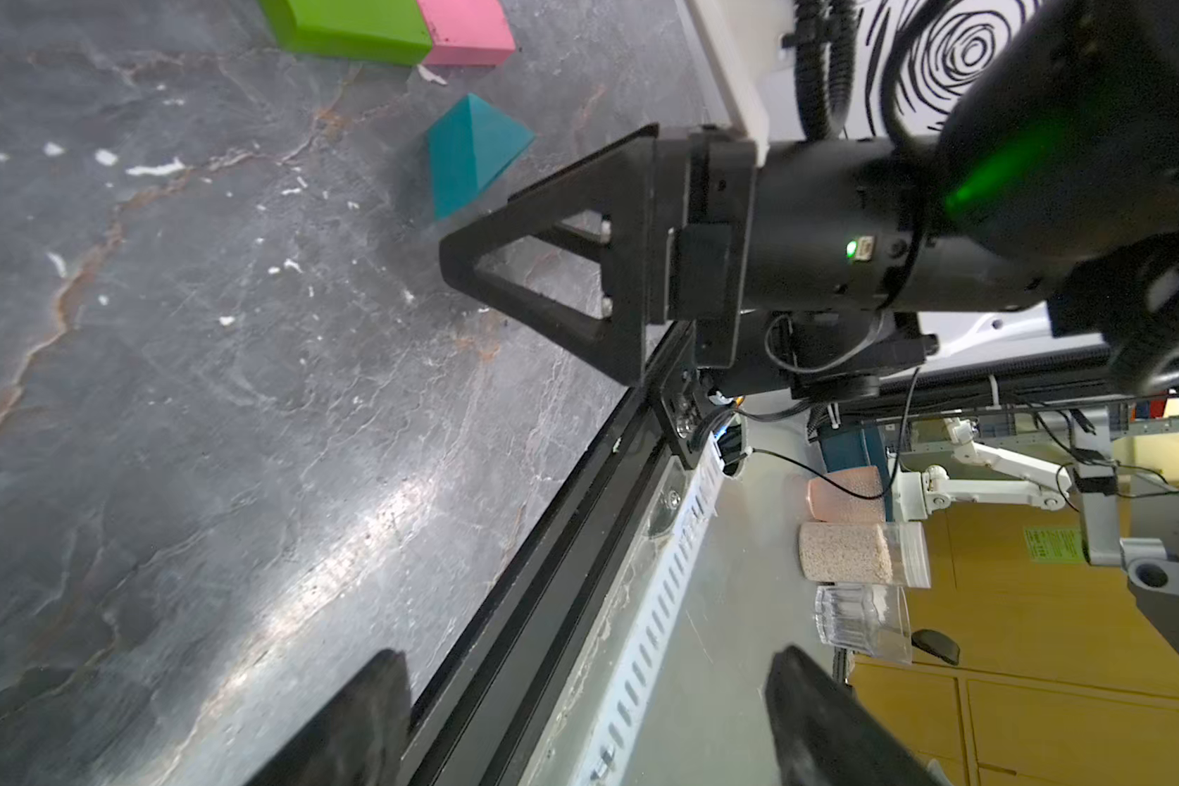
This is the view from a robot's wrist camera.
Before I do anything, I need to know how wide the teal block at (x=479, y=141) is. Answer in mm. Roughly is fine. Roughly 42 millimetres
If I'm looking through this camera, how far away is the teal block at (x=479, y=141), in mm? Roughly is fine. Roughly 197 millimetres
